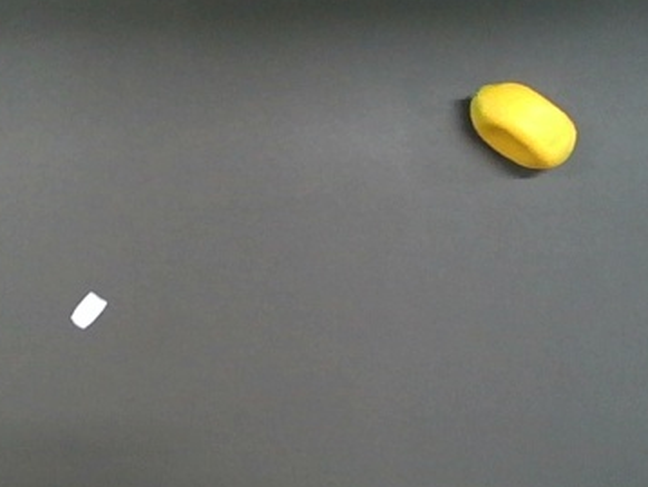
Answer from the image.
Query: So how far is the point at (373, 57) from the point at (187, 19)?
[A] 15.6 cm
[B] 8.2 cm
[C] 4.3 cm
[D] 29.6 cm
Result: [A]
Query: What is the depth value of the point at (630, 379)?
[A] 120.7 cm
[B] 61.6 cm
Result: [B]
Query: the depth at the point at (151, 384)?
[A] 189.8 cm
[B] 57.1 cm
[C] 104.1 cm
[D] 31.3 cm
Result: [B]
